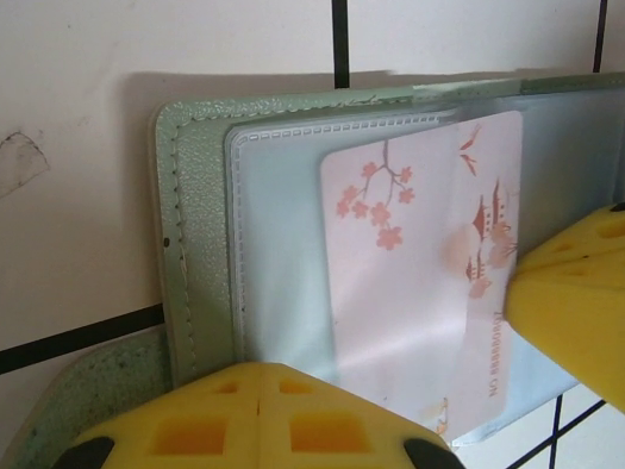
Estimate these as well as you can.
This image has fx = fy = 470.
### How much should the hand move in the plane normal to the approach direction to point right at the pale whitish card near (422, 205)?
right by 3.6 centimeters; up by 2.9 centimeters

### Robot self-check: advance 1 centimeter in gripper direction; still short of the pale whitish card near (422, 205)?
yes

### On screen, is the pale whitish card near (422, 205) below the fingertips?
no

